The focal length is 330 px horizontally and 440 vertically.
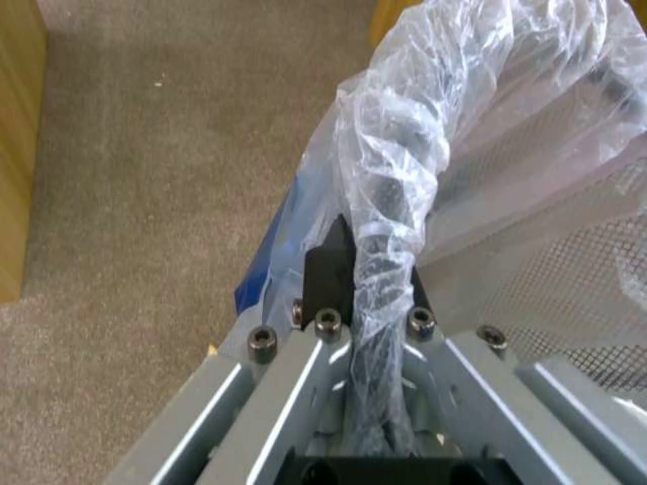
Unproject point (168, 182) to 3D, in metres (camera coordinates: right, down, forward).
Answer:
(-0.243, -0.075, 0.515)

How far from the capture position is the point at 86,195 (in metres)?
0.473

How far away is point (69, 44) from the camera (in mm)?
584

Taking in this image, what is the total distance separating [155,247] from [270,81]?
0.358m

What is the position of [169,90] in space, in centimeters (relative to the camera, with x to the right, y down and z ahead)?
(-28.3, -21.5, 60.2)

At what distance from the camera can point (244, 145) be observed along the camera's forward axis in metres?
0.584

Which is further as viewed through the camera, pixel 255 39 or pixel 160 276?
pixel 255 39

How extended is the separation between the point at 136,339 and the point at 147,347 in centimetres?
1.6

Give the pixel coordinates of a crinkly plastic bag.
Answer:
[397,155]

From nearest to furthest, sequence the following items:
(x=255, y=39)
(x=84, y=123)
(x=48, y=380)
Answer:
(x=48, y=380), (x=84, y=123), (x=255, y=39)

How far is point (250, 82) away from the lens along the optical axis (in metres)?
0.664

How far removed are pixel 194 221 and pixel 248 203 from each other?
8.6cm

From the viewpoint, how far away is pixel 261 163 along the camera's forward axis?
57.5 centimetres

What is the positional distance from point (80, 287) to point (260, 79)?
1.410ft

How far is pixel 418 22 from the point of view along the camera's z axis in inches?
5.24

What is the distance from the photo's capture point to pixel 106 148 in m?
0.514

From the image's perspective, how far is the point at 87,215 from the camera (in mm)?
462

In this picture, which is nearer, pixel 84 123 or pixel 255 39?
pixel 84 123
